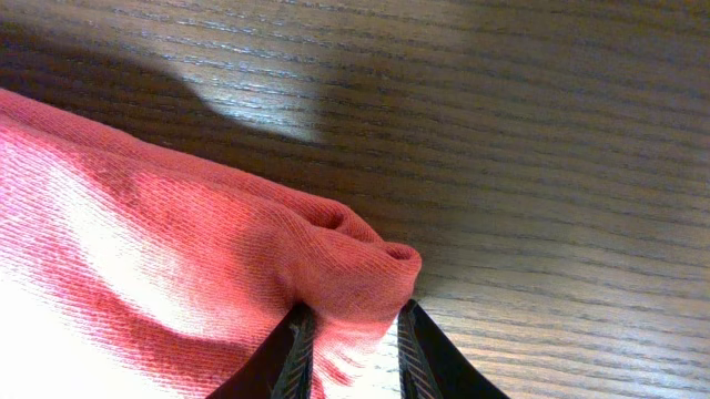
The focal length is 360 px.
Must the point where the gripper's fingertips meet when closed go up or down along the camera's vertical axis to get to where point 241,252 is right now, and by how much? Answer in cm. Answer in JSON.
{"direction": "up", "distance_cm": 2.2}

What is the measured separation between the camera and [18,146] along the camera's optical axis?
79 millimetres

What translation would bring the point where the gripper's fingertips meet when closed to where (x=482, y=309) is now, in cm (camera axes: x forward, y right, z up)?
(0.8, 3.8, 0.3)

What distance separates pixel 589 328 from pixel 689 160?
5.2 centimetres

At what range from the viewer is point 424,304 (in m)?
0.103

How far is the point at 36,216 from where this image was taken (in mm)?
83

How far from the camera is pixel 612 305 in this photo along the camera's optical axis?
10.2 centimetres

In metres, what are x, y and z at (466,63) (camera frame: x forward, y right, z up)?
(0.082, 0.026, 0.031)

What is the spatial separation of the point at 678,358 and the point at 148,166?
0.156 m

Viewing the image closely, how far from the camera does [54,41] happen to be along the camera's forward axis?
0.270ft

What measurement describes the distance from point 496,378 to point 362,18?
11.0 centimetres

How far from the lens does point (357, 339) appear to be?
9.2 centimetres

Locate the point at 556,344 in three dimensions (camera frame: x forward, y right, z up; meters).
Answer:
(0.106, 0.061, -0.044)

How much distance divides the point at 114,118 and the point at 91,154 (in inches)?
0.52

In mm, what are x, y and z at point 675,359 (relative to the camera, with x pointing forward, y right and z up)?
(107, 97, -49)

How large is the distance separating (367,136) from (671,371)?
11.7cm

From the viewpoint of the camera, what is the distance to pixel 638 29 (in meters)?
0.079

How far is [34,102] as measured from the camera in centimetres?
8.5

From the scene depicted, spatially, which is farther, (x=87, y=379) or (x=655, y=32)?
(x=87, y=379)

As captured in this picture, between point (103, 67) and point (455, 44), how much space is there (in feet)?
0.268

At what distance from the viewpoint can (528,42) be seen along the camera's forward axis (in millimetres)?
80

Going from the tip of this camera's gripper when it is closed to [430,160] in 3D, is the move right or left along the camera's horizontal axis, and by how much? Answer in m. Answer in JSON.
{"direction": "right", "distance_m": 0.020}

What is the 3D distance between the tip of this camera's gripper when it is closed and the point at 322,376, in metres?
0.018
